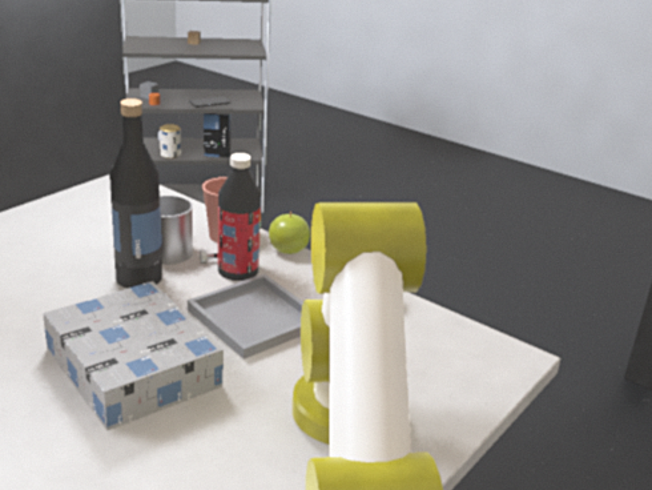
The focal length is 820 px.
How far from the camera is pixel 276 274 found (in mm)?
1397

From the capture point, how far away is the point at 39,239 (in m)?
1.451

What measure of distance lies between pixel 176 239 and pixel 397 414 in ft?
2.307

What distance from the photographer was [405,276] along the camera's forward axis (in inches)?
35.32

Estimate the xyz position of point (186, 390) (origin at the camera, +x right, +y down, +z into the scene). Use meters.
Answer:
(-0.183, 0.192, 1.084)

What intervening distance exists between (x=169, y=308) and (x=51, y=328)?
162 mm

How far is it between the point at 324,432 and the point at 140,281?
0.452 meters

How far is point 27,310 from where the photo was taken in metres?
1.251

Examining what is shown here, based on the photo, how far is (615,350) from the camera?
2.551 metres

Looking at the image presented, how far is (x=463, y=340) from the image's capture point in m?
1.262

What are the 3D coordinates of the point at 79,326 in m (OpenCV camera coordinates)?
(-0.335, 0.111, 1.117)

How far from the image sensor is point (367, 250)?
878 millimetres

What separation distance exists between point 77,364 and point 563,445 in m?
1.481

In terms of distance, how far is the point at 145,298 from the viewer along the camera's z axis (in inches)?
46.84

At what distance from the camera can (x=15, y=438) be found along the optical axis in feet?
3.303

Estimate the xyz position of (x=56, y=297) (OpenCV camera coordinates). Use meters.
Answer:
(-0.422, 0.083, 1.289)

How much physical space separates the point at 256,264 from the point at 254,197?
124 millimetres

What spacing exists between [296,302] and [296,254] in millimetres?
182
